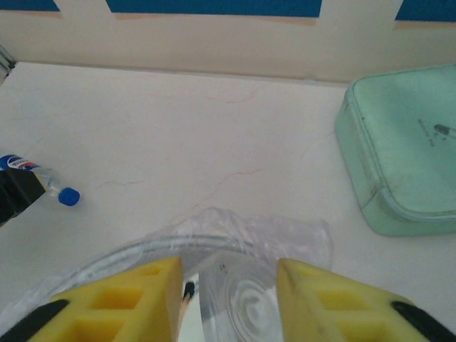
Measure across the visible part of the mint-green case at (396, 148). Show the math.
True size ≈ 26.4 cm
Edges: (396, 73), (396, 235)
Apparent size = 235 - 73 = 162 px
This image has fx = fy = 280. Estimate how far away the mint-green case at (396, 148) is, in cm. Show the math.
Depth = focal length * true size / apparent size = 280 * 26.4 / 162 = 45.6 cm
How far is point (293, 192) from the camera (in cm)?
48.3
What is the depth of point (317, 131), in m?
0.534
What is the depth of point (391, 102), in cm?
43.8
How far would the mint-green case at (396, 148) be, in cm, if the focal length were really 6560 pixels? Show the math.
Depth = focal length * true size / apparent size = 6560 * 26.4 / 162 = 1069.0 cm
